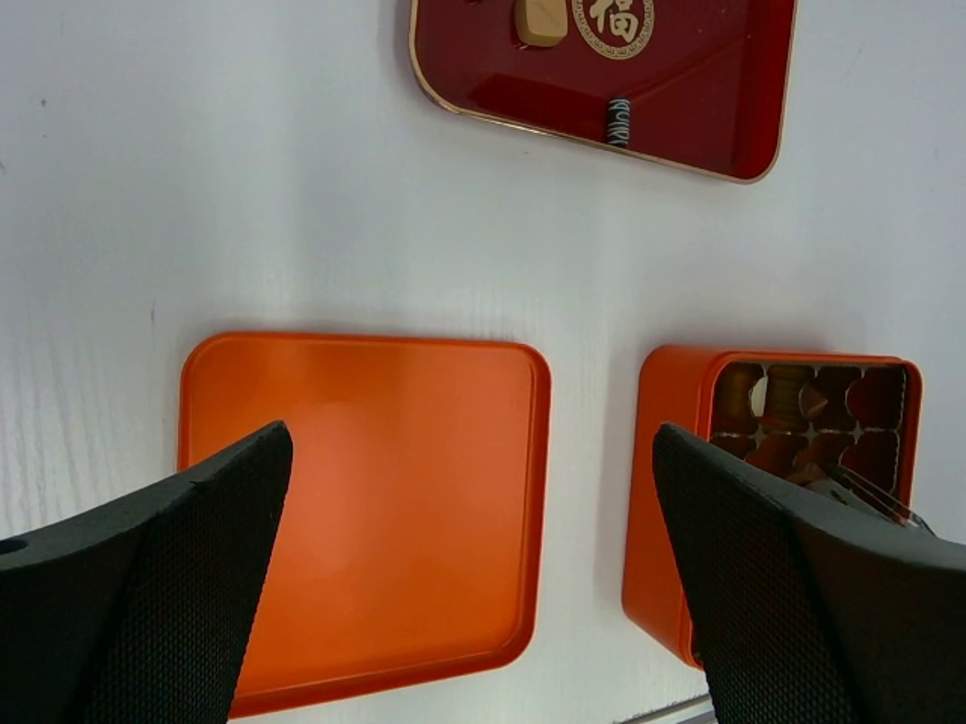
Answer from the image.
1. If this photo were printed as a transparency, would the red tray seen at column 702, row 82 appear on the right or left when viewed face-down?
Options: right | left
left
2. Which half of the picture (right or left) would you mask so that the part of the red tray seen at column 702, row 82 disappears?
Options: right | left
right
